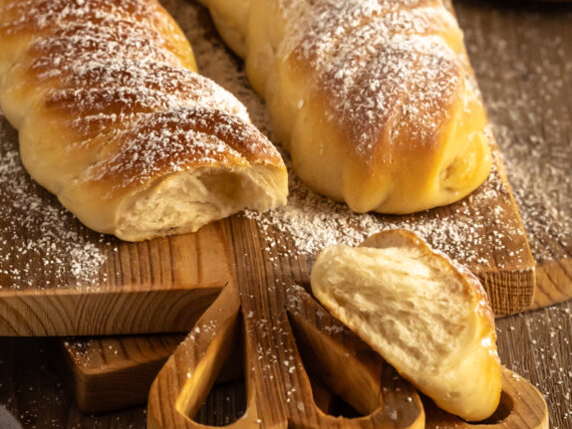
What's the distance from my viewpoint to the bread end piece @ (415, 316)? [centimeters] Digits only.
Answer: 67.0
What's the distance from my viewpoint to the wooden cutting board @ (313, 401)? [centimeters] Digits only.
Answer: 66.7
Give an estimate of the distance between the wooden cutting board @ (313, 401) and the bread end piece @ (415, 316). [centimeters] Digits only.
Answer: 4.7
